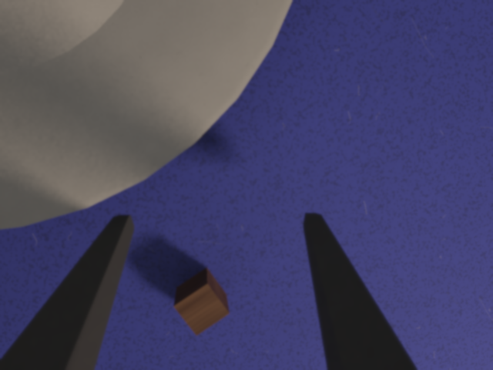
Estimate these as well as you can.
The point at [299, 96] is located 6.7cm from the end effector's fingertips.
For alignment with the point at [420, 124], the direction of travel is right.
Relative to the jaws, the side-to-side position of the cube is 0.8cm to the left.
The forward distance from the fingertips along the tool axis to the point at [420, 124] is 4.8cm.
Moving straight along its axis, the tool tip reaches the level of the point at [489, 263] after 1.3cm.
